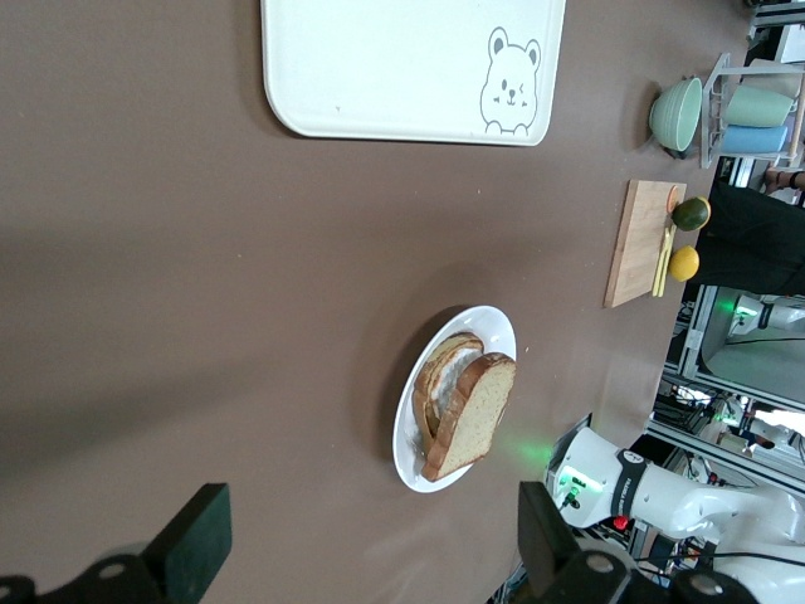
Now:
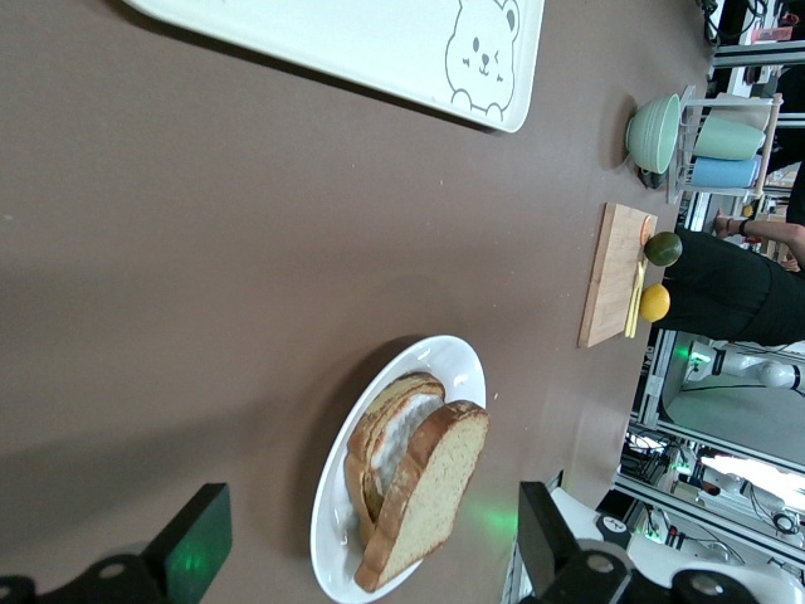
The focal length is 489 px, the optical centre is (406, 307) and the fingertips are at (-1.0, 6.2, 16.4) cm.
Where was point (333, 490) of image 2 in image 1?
[405, 416]
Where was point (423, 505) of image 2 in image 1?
[467, 425]
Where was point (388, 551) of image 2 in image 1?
[443, 455]
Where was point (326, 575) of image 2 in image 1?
[402, 469]
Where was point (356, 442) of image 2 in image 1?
[420, 381]
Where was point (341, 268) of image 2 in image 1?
[409, 262]
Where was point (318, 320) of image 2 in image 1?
[394, 298]
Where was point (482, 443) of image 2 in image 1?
[511, 383]
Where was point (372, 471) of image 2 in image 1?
[432, 401]
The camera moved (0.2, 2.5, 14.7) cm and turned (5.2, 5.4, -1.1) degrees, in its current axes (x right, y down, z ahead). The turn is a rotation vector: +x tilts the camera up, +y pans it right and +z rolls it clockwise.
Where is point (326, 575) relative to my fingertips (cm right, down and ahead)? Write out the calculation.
Same point in image 1: (402, 469)
Lens distortion: small
With the camera's turn undone = (402, 469) rotated by (-5.2, -5.4, 1.1) degrees = (351, 520)
Parallax in y = 520 - 575 = -55 px
Pixels from centre = 520 - 307 = 213 px
Depth = (focal length · move down - pixels from centre · move ahead) / parallax = (489 · 2.5 - 213 · 14.7) / (-55) = (1222.5 - 3131.1) / (-55) = -1908.6 / (-55) = 34.7 cm
Right of the camera ≈ -5.8 cm
Down from the camera ≈ 19.2 cm
From the fingertips = (right, down, depth) - fingertips = (-5.8, 19.2, 34.7) - (-1.0, 6.2, 16.4) = (-4.8, 13.0, 18.3) cm
Would closing now pinch that exact spot? no
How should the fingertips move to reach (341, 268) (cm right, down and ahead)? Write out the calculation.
Same point in image 1: (409, 262)
Lens distortion: small
With the camera's turn undone = (409, 262) rotated by (-5.2, -5.4, 1.1) degrees = (363, 306)
Parallax in y = 306 - 268 = 38 px
Pixels from centre = 306 - 307 = -1 px
Depth = (focal length · move down - pixels from centre · move ahead) / parallax = (489 · 2.5 - (-1) · 14.7) / 38 = (1222.5 - (-14.7)) / 38 = 1237.2 / 38 = 32.6 cm
Right of the camera = (x - centre x) · depth / focal length = (341 - 406) · 32.6 / 489 = -4.3 cm
Down from the camera = (y - centre y) · depth / focal length = (268 - 307) · 32.6 / 489 = -2.6 cm
From the fingertips = (right, down, depth) - fingertips = (-4.3, -2.6, 32.6) - (-1.0, 6.2, 16.4) = (-3.3, -8.8, 16.2) cm
Would closing now pinch that exact spot? no
